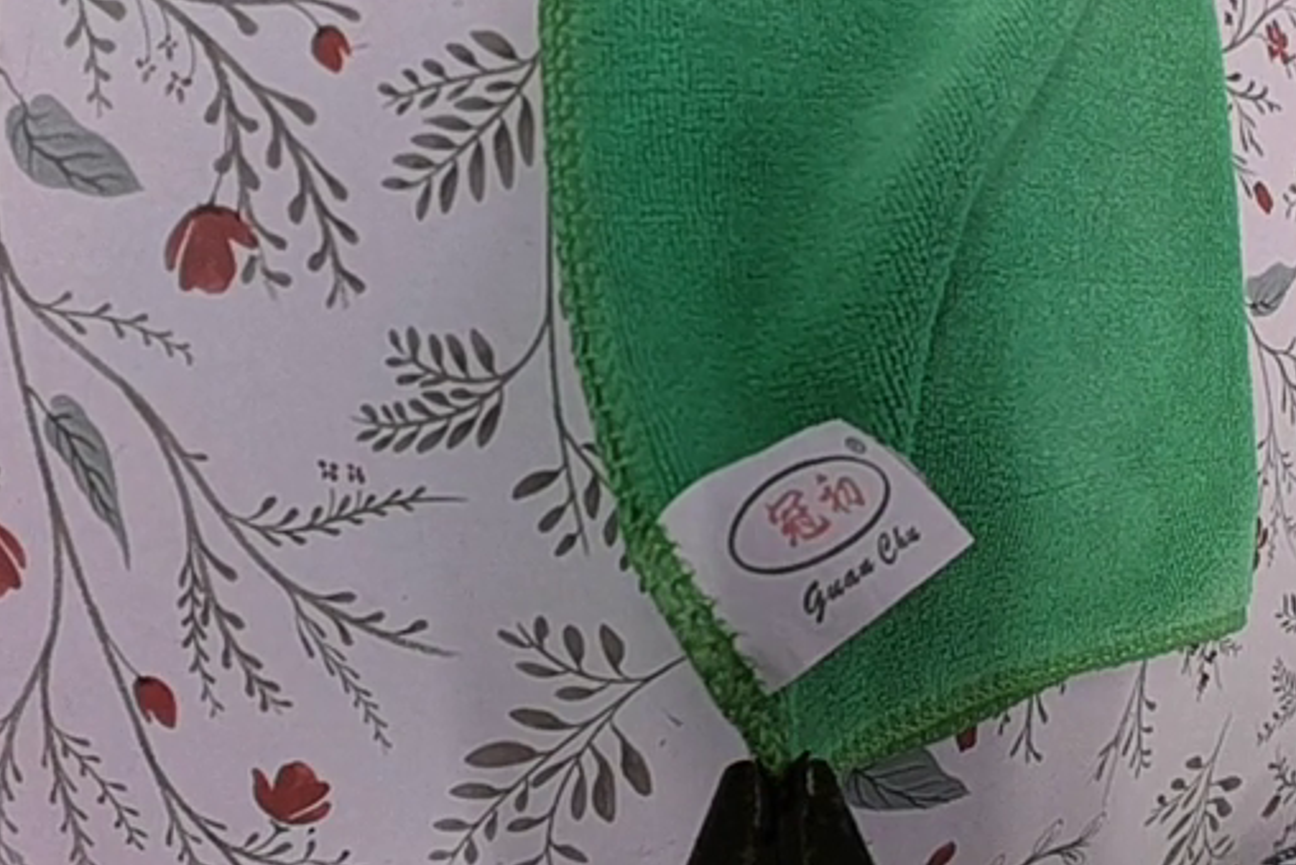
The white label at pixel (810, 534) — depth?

120 millimetres

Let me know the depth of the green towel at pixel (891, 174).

134 millimetres

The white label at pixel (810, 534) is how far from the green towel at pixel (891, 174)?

57 millimetres

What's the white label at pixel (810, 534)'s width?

34 millimetres

